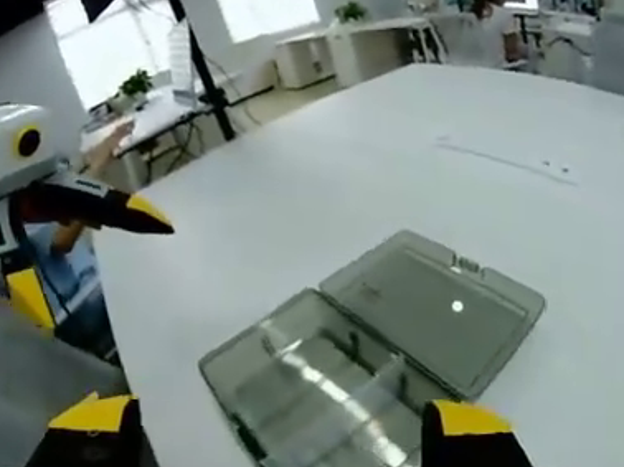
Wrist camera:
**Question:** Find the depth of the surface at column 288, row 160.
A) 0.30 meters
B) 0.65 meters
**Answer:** B)

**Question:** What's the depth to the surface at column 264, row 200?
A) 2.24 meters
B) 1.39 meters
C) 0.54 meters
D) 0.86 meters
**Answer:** C)

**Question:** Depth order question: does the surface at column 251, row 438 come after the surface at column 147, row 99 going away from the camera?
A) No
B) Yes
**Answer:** A)

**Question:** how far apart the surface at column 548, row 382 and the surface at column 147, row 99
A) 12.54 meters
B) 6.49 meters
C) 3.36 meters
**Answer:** C)

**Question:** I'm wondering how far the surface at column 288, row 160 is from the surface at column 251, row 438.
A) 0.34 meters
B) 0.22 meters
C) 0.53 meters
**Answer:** C)

